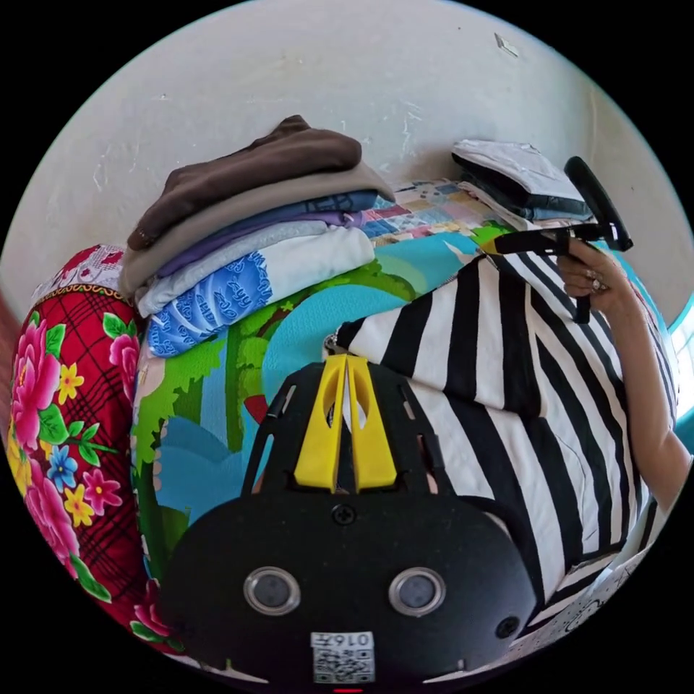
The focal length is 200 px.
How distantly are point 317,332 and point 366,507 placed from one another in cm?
24.3

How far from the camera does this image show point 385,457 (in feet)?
0.217

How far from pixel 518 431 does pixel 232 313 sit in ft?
1.312

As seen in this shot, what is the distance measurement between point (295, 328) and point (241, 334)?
0.309 ft

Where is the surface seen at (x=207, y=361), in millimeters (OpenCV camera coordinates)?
(-229, 14, 280)

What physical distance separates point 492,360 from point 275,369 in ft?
0.887

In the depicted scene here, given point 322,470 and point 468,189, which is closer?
point 322,470

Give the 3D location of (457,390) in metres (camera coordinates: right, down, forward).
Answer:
(0.116, 0.040, 0.198)

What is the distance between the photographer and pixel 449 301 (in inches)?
9.59

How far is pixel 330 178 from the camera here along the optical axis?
22.4 cm

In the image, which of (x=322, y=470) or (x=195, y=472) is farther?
(x=195, y=472)

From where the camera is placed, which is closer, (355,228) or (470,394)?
(470,394)

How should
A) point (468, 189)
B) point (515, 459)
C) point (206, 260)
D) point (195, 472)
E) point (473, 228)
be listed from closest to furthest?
point (515, 459) < point (195, 472) < point (206, 260) < point (473, 228) < point (468, 189)

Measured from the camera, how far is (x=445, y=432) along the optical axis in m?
0.184

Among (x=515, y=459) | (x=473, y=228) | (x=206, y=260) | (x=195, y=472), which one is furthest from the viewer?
(x=473, y=228)

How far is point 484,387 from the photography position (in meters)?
0.193

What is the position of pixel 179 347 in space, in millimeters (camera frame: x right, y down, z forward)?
(-274, -9, 258)

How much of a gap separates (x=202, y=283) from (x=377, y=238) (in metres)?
0.333

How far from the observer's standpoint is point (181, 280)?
0.232m

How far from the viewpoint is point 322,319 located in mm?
284

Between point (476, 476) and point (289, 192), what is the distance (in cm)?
39.1

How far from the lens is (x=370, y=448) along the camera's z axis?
2.73 inches

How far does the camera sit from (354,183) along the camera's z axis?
0.223m
